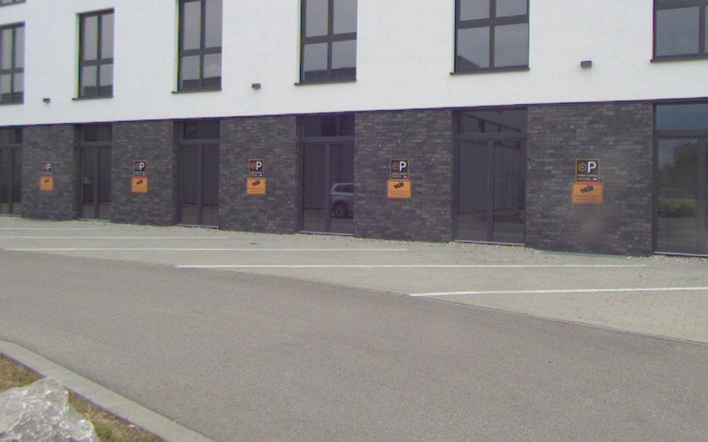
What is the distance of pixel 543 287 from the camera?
8556 mm

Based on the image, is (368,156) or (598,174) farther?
(368,156)

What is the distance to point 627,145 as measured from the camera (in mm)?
12846

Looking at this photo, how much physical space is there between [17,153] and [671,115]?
19.5 m

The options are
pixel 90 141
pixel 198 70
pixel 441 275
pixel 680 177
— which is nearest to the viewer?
pixel 441 275

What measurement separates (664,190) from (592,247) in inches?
68.8

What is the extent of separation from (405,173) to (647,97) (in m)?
5.27

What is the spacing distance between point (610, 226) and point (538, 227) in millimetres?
1413

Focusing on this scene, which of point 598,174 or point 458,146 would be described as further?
point 458,146

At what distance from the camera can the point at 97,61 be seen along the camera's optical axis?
66.6ft

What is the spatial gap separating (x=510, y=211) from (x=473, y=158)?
141 cm

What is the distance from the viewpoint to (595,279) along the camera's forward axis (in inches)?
356

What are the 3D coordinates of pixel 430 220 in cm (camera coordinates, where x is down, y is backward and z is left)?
(-2, -1491, -170)

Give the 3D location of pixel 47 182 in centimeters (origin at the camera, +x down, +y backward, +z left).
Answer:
(-116, -2101, 953)

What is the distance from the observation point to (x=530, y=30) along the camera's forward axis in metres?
13.6

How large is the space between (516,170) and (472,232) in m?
1.64

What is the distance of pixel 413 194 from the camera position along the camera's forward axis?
15.1 meters

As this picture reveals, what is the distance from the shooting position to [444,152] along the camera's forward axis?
48.1 ft

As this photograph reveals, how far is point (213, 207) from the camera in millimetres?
18494

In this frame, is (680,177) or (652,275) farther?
(680,177)

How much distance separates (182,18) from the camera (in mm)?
18812

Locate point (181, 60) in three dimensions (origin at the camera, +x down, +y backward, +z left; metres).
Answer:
(-4.35, -18.71, 4.86)

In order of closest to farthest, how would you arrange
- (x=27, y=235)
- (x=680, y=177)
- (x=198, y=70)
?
(x=680, y=177)
(x=27, y=235)
(x=198, y=70)
